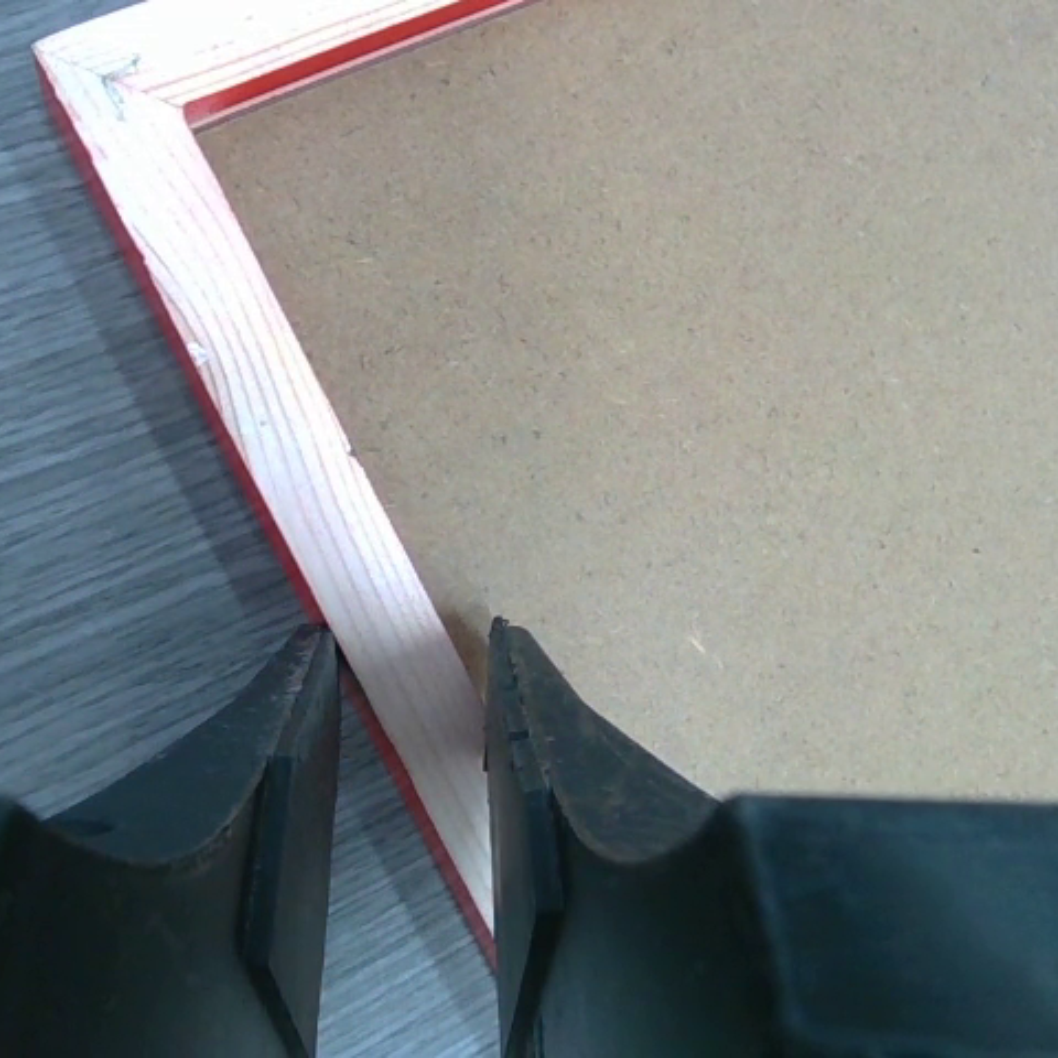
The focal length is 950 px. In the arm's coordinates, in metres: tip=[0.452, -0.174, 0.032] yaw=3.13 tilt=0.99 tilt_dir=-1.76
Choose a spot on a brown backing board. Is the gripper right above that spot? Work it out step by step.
Brown backing board: pixel (823, 307)
Where the gripper would land: (406, 650)
Error right in the picture ≈ 0.078 m
Error up in the picture ≈ 0.062 m
Picture right, in the arm's axes = (cos(yaw), sin(yaw)) = (cos(3.13), sin(3.13)) = (-1.000, 0.012)
Picture up, in the arm's axes = (-sin(yaw), cos(yaw)) = (-0.012, -1.000)
Move = error right * picture right + error up * picture up = 0.078 * (-1.000, 0.012) + 0.062 * (-0.012, -1.000) = (-0.079, -0.061) m
Goal = tip + move = (0.452, -0.174) + (-0.079, -0.061) = (0.373, -0.235) m
Distance to move = sqrt((-0.079)^2 + (-0.061)^2) = 0.100 m
Lined up (within 0.02 m)? 0.100 >= 0.02, so no
